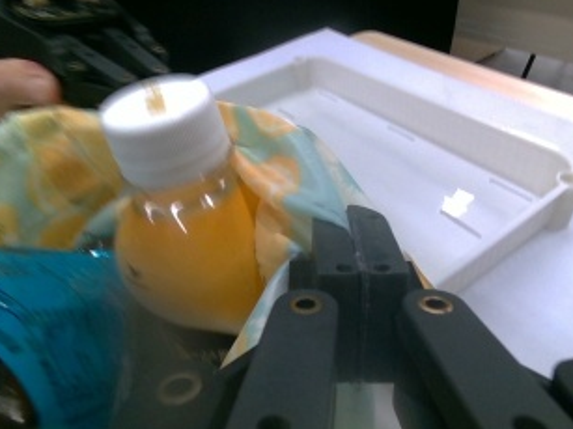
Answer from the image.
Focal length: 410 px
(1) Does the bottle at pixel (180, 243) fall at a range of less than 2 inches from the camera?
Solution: no
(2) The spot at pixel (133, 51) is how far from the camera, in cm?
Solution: Estimated at 22 centimetres.
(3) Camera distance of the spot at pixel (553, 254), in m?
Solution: 0.24 metres or so.
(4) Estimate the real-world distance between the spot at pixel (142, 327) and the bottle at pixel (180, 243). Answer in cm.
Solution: Just about 3 centimetres.
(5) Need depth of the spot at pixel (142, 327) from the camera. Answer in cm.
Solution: I'd estimate 11 centimetres.
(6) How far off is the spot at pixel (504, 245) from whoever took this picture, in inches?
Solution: I'd estimate 9 inches.
